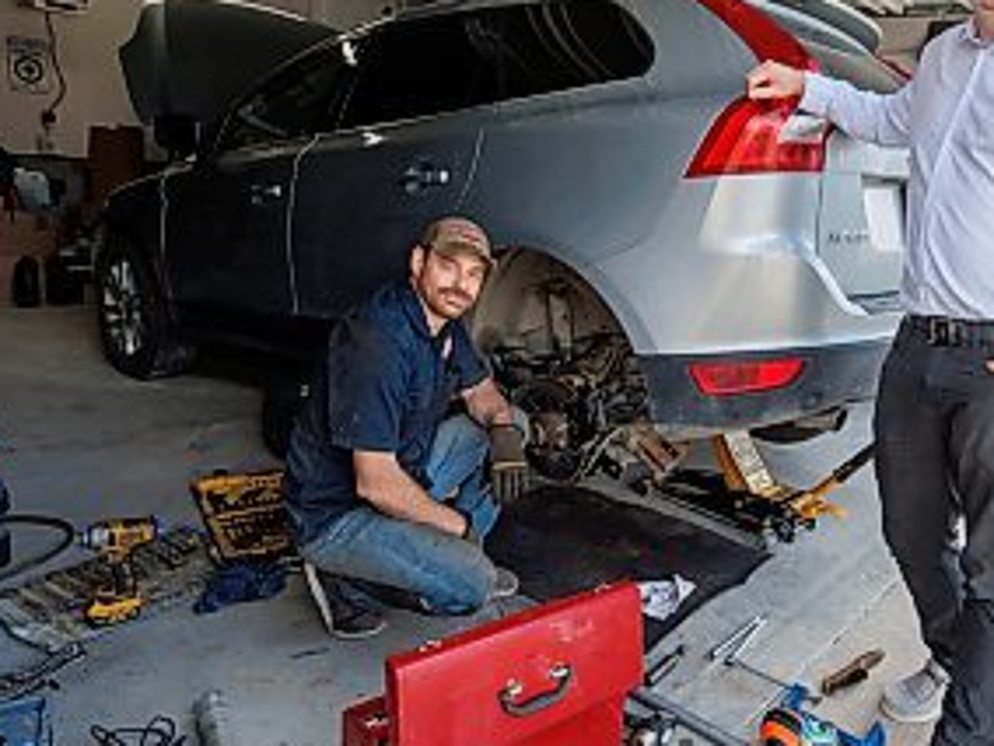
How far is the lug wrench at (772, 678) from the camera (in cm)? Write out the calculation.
Opposite edges: (731, 651), (813, 705)
True size across the view ≈ 23.6 cm
Size in pixels = √((813 - 731)² + (705 - 651)²) = 98 px
Focal length ≈ 860 px
Depth = focal length × true size / size in pixels = 860 × 23.6 / 98 = 207.1 cm
